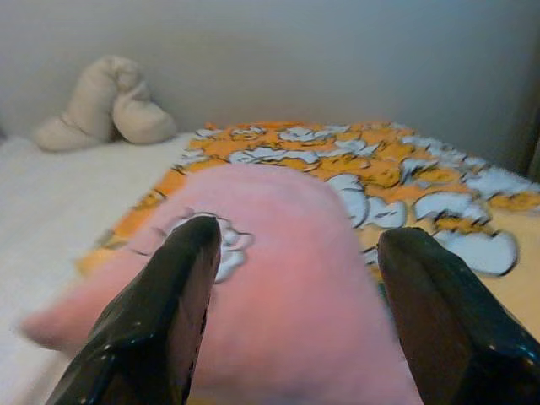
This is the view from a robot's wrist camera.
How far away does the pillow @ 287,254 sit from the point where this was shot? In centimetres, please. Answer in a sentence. From where the picture was taken, the pillow @ 287,254 is about 27.1 cm away.
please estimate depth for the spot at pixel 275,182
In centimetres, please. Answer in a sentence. Looking through the camera, the spot at pixel 275,182 is about 37.2 cm away.
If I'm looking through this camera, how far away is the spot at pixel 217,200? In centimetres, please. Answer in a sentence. The distance between the lens and the spot at pixel 217,200 is 33.9 cm.
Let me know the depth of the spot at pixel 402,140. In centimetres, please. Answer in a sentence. From the lens, the spot at pixel 402,140 is about 105.2 cm away.
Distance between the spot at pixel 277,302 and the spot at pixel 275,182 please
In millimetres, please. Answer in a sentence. The spot at pixel 277,302 and the spot at pixel 275,182 are 158 mm apart.
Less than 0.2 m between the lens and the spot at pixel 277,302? Nope
